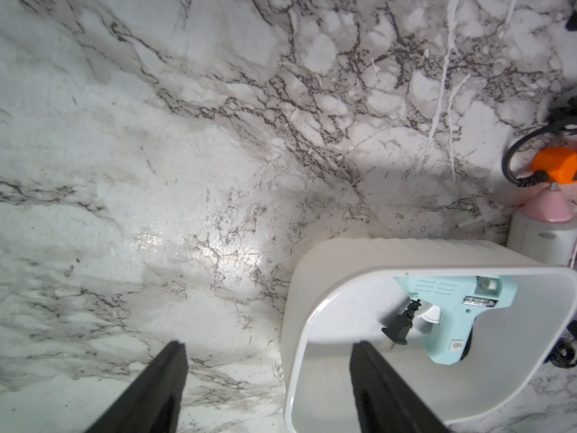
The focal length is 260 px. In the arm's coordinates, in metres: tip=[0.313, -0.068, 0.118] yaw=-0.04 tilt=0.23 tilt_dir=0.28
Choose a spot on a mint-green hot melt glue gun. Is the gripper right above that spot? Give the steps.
Mint-green hot melt glue gun: pixel (466, 295)
Where the gripper would land: (233, 221)
Error right in the picture ≈ 0.190 m
Error up in the picture ≈ -0.064 m
Picture right, in the arm's axes = (cos(yaw), sin(yaw)) = (cos(-0.04), sin(-0.04)) = (0.999, -0.040)
Picture up, in the arm's axes = (-sin(yaw), cos(yaw)) = (0.040, 0.999)
Move = error right × picture right + error up × picture up = 0.190 × (0.999, -0.040) + (-0.064) × (0.040, 0.999) = (0.187, -0.072) m
Goal = tip + move = (0.313, -0.068) + (0.187, -0.072) = (0.500, -0.140) m
Length of the move = √(0.187² + (-0.072)²) = 0.200 m
Lined up (within 0.02 m)? 0.200 ≥ 0.02, so no
